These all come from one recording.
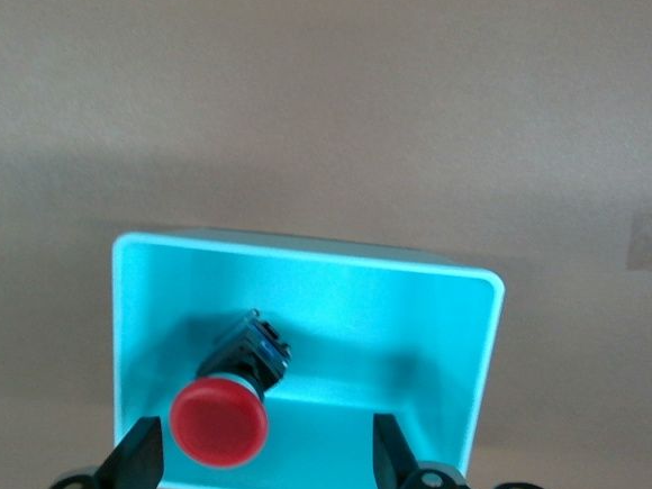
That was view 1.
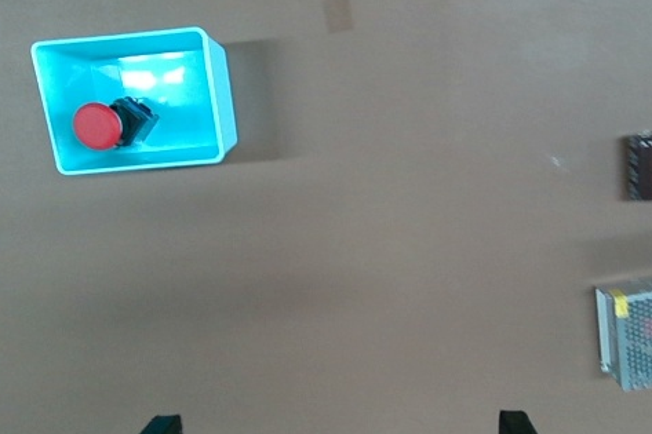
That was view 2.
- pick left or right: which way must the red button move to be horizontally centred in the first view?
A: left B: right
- B
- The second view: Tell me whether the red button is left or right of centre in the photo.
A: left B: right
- A
